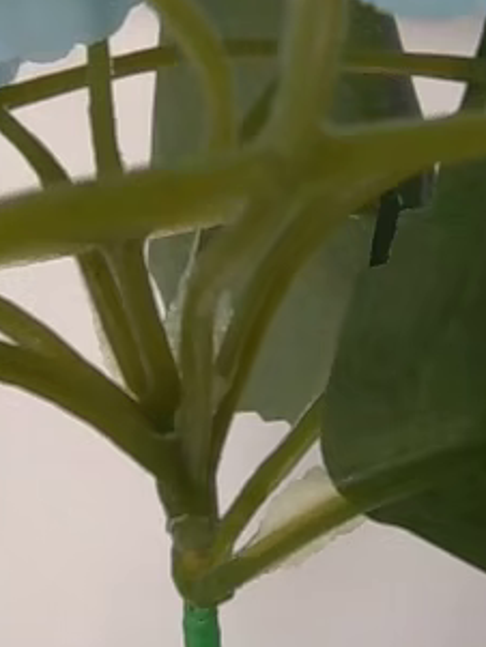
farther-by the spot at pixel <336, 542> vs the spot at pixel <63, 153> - 2 inches
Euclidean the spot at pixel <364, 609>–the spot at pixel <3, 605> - 7 inches
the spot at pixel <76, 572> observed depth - 15 inches
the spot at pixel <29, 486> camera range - 14 inches
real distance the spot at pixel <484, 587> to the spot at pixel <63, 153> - 10 inches
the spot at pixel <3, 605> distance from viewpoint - 15 inches
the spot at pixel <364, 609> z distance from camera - 15 inches
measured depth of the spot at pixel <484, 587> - 14 inches
